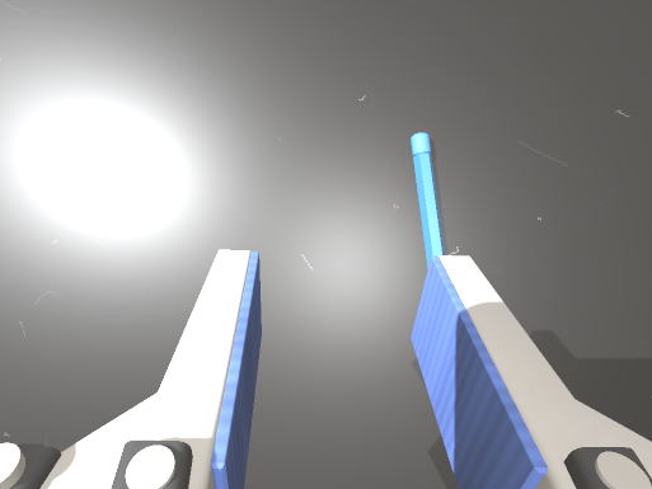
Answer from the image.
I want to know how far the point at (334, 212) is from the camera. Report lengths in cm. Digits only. 18
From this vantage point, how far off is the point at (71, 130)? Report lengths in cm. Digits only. 18
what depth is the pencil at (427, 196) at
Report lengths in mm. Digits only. 171
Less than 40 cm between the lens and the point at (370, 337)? yes
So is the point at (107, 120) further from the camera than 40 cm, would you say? no
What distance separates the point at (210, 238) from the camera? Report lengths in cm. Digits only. 18
